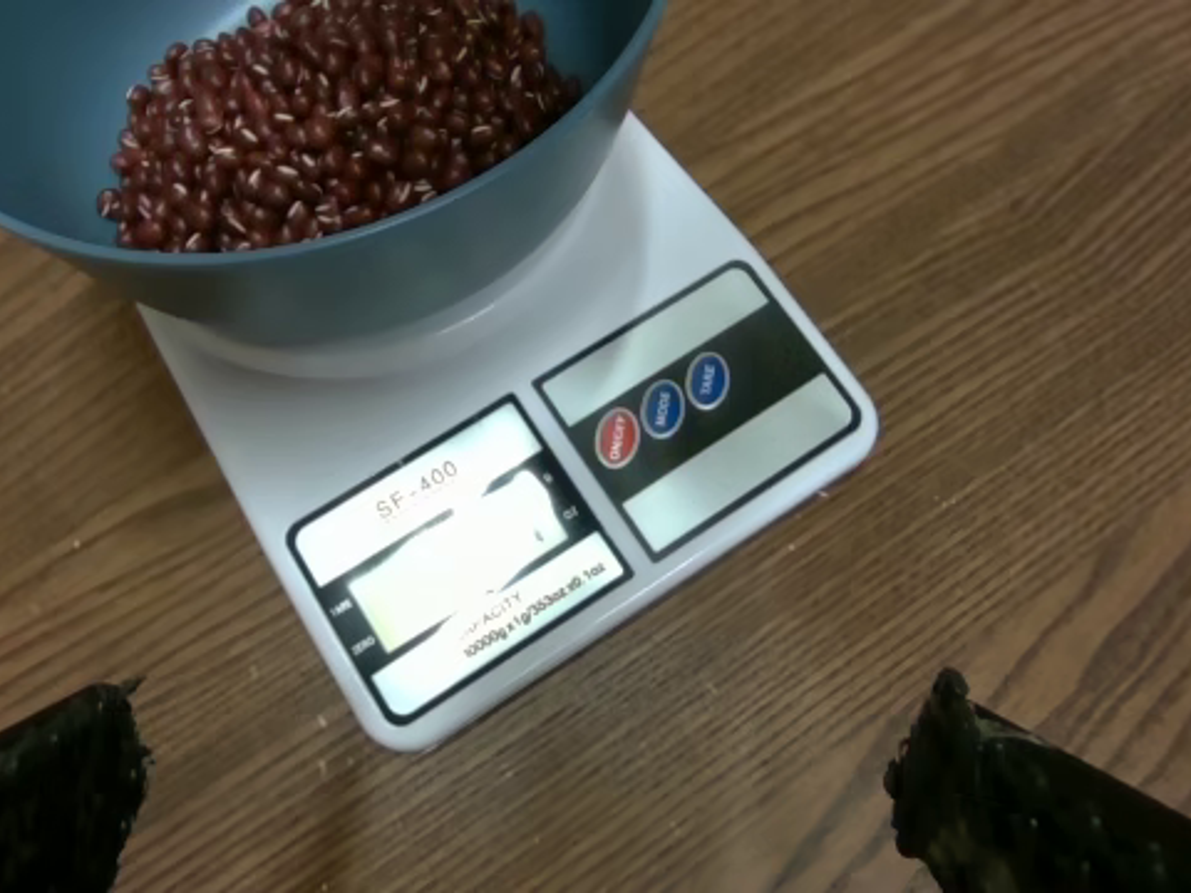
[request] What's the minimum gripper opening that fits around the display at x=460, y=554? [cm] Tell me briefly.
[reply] The width across the display at x=460, y=554 works out to 6.7 cm.
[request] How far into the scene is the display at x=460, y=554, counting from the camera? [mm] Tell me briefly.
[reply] In this image, the depth of the display at x=460, y=554 is roughly 198 mm.
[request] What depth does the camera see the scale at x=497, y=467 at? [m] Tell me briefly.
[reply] The scale at x=497, y=467 has a depth from the camera of 0.204 m.
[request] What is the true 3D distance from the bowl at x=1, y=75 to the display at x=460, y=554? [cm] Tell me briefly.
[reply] The bowl at x=1, y=75 and the display at x=460, y=554 are 15.6 cm apart.
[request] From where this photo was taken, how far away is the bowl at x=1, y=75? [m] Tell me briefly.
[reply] The bowl at x=1, y=75 has a depth from the camera of 0.187 m.
